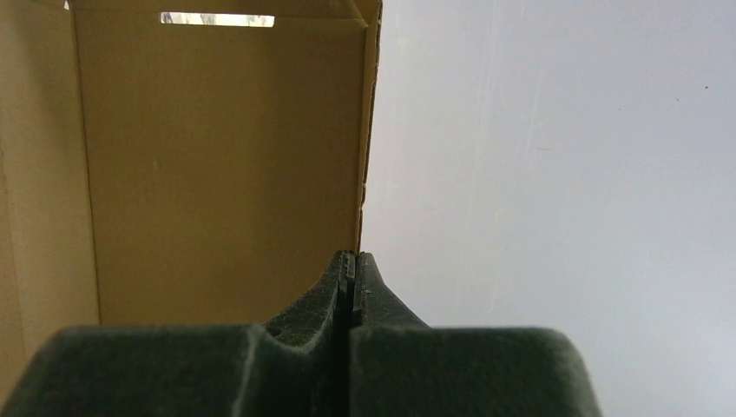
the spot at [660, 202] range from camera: 52.6 centimetres
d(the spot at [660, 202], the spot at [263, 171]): 57.1 centimetres
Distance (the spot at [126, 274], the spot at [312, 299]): 15.9 centimetres
